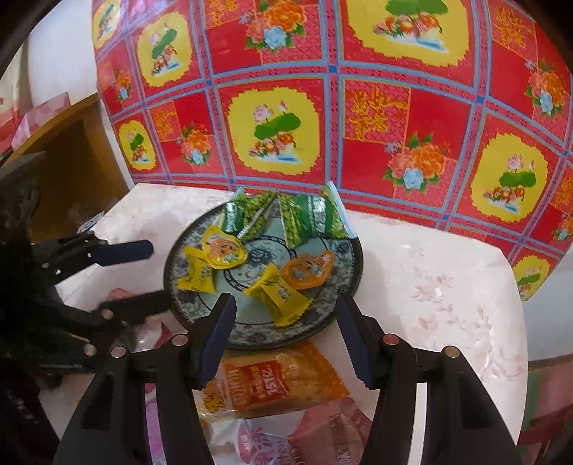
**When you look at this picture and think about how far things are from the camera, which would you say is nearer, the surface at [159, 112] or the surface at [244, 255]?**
Going with the surface at [244, 255].

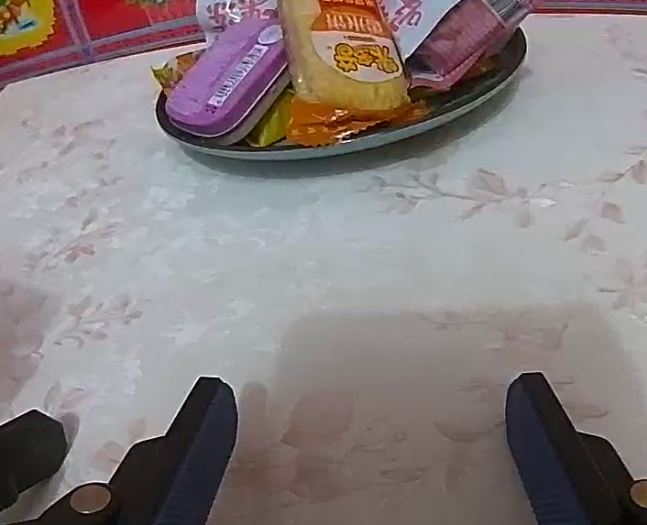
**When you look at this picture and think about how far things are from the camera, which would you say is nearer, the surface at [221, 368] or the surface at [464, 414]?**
Going with the surface at [464, 414].

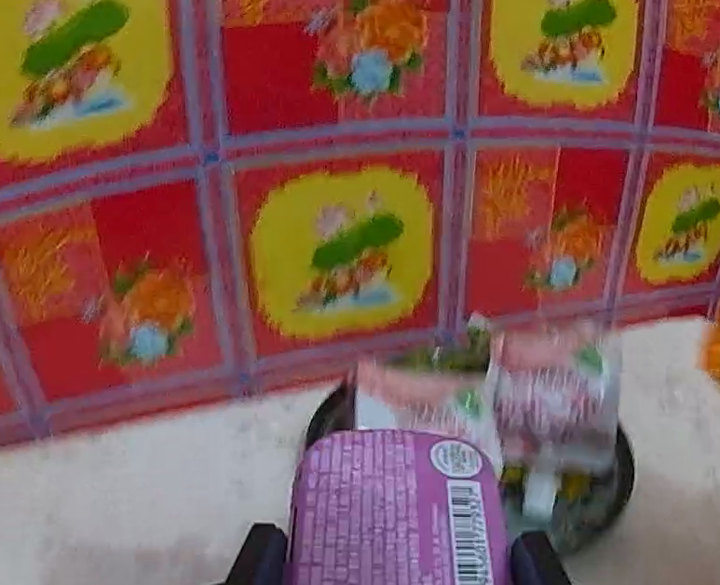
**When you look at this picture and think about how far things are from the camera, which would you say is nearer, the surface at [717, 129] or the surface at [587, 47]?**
Going with the surface at [587, 47].

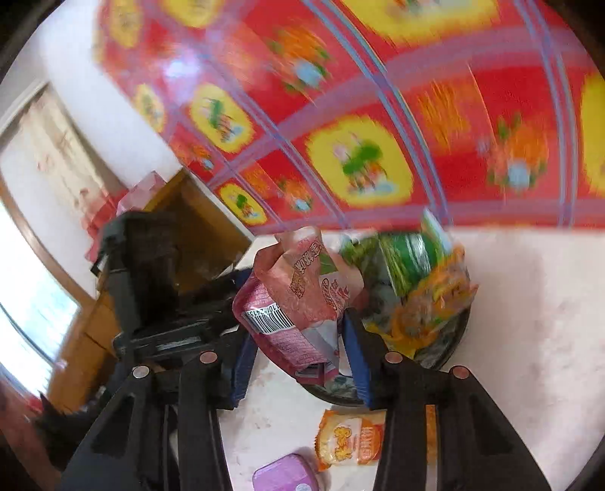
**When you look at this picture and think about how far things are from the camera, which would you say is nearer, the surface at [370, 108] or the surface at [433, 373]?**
Going with the surface at [433, 373].

